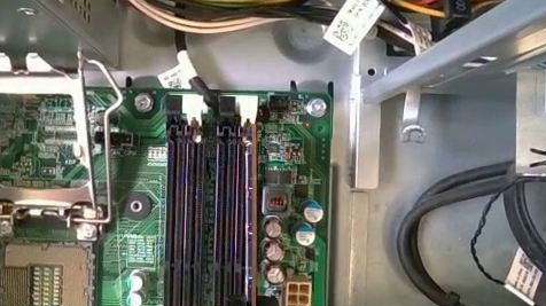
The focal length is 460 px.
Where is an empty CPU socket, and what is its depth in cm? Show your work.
Position in the image: (47, 291)
Edges: (0, 290), (92, 291)
Apparent span = √((92 − 0)² + (291 − 290)²) = 92 px
Physical span ≈ 3.9 cm
Depth = focal length × physical span ÷ apparent span = 460 × 3.9 ÷ 92 = 19.5 cm
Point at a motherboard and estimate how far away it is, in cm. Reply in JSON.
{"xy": [59, 234], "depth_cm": 19.0}
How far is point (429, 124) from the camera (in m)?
0.201
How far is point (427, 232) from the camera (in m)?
0.203
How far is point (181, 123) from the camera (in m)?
0.178
